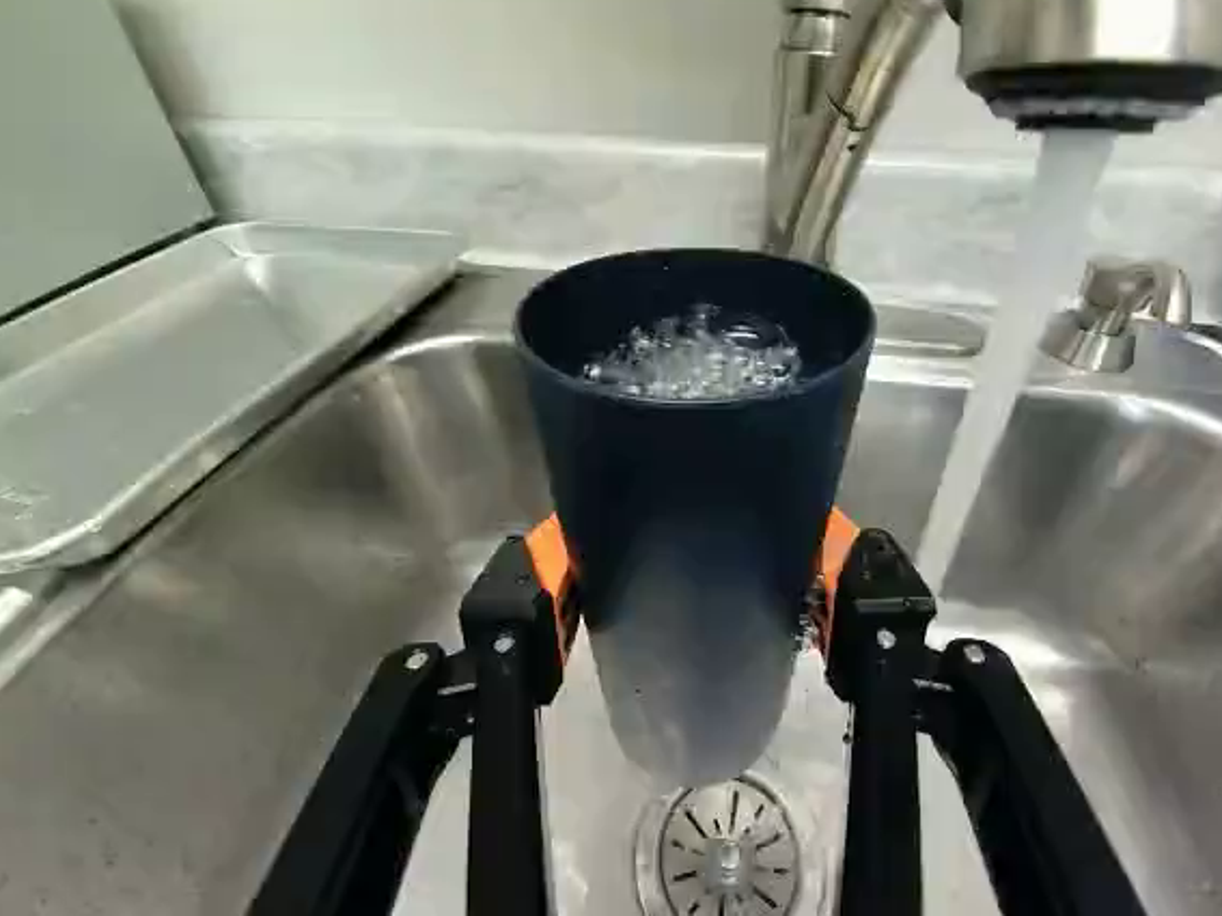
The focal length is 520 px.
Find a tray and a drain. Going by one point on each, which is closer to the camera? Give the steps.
Tray: pixel (216, 367), depth ≈ 37.1 cm
Drain: pixel (725, 854), depth ≈ 28.8 cm
Depths: 28.8 < 37.1
Closer to the camera: drain
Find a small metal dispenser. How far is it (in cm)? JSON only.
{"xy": [1102, 311], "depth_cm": 31.0}
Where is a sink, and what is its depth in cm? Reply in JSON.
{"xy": [1186, 593], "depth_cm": 28.8}
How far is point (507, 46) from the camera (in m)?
0.38
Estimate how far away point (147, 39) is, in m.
0.41
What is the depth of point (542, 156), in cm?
39.9
